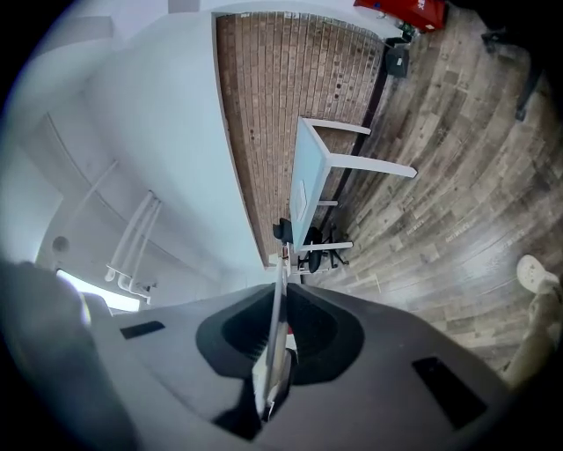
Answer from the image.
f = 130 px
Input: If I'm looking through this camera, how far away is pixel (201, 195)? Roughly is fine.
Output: 1.7 metres
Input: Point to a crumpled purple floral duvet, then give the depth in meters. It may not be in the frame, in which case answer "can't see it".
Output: can't see it
